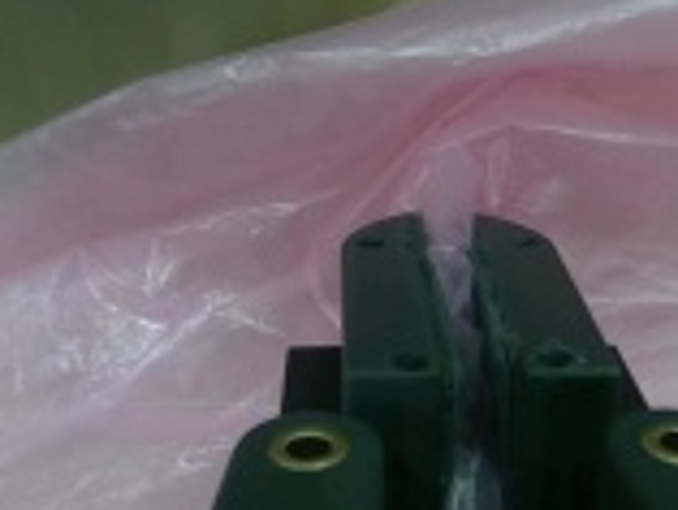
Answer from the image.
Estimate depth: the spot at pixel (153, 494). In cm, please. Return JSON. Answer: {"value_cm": 12.0}
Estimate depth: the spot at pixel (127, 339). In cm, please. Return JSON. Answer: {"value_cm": 14.2}
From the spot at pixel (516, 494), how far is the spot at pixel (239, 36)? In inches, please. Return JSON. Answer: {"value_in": 4.3}
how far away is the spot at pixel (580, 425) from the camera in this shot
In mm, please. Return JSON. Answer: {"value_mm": 76}
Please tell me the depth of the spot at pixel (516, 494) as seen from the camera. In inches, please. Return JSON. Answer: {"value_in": 3.1}
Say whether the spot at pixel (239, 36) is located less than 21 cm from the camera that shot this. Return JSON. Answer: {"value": true}
